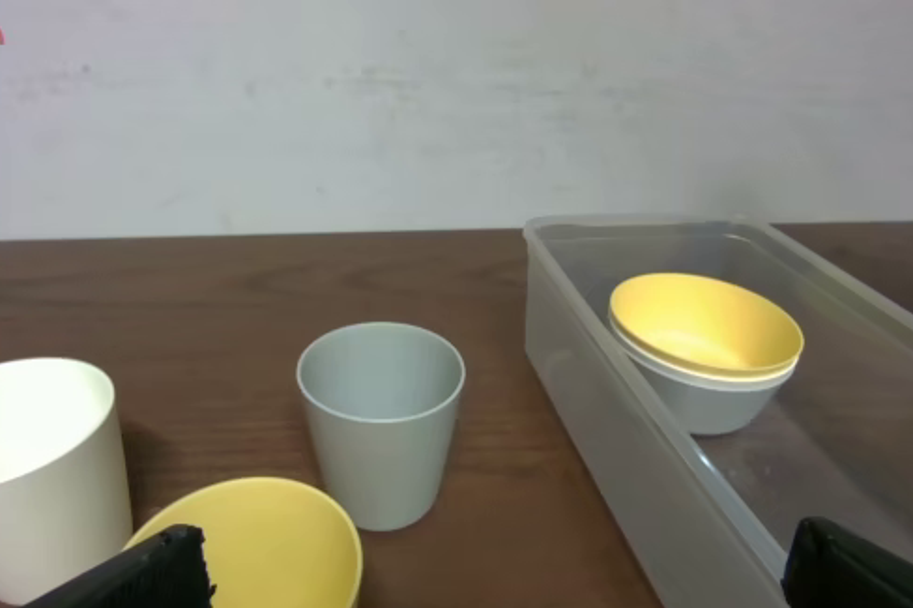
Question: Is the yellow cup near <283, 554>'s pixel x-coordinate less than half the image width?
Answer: yes

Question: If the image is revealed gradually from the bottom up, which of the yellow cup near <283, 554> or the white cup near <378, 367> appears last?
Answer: the white cup

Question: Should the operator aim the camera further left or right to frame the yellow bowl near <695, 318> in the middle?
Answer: right

